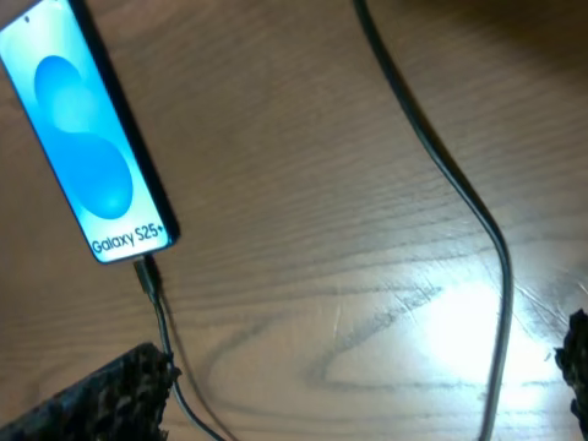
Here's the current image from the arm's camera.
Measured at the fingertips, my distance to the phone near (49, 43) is 25 cm.
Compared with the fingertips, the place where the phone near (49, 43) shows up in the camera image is higher.
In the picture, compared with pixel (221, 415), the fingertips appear higher.
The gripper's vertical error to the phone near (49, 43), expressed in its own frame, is 7 cm up.
